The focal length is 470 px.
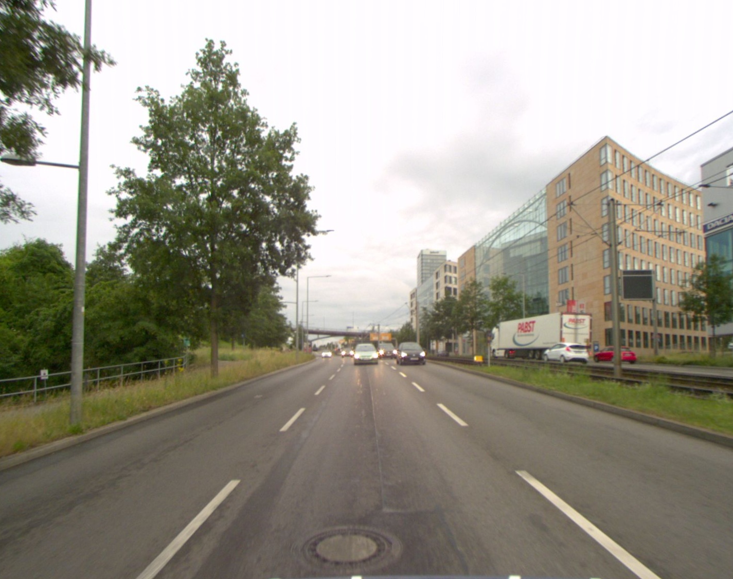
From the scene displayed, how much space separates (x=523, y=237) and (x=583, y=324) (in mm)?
16666

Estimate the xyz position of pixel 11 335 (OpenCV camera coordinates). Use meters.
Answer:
(-24.62, 3.23, 31.75)

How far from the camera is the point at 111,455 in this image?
6.99 m

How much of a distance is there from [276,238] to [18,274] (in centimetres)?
4106

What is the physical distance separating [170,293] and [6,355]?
18.7 meters

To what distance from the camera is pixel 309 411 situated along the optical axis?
1130cm

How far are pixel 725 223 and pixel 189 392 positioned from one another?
49.6m

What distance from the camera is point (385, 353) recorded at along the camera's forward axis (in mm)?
47490

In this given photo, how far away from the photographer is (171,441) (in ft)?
26.5

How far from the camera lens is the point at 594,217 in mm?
65654

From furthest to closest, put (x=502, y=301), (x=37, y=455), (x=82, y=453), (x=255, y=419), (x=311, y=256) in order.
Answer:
(x=502, y=301)
(x=311, y=256)
(x=255, y=419)
(x=82, y=453)
(x=37, y=455)

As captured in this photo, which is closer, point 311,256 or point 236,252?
point 236,252

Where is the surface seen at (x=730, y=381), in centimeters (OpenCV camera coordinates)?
(1274, 325, 1643)

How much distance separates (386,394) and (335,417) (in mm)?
4234

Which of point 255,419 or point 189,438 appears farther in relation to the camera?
point 255,419

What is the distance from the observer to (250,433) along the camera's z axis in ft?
28.6

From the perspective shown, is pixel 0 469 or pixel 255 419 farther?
pixel 255 419

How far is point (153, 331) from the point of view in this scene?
93.6 ft

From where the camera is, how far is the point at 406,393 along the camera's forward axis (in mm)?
14475

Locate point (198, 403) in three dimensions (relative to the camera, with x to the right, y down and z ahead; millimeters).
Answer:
(-4718, 3194, 12689)

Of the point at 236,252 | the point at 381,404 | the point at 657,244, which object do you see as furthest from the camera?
the point at 657,244

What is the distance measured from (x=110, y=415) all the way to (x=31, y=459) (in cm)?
269

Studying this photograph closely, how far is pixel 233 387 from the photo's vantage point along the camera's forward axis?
16.4 meters
